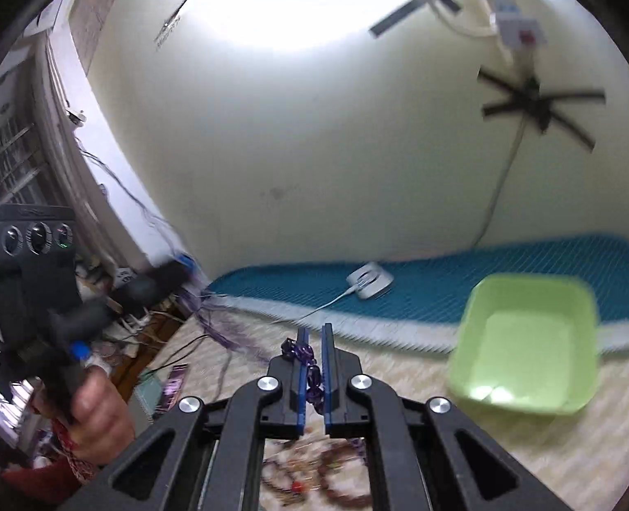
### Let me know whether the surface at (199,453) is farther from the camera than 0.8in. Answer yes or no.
yes

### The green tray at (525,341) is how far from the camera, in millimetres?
209mm

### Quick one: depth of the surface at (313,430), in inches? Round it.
10in

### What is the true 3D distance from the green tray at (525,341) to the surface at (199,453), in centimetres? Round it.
33cm

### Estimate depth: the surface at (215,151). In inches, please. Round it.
20in

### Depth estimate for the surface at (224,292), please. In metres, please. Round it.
0.75m

